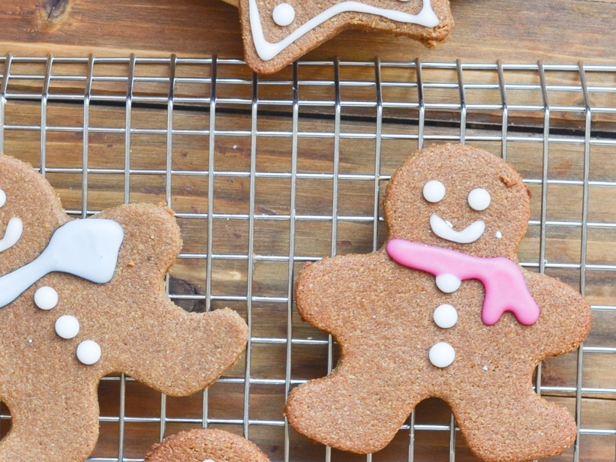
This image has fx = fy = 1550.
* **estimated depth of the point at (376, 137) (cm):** 50.8
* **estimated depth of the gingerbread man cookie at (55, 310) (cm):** 49.5
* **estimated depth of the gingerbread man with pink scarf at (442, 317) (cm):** 48.9
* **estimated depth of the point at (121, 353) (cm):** 49.4
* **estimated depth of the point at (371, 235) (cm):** 52.0
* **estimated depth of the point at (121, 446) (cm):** 51.2
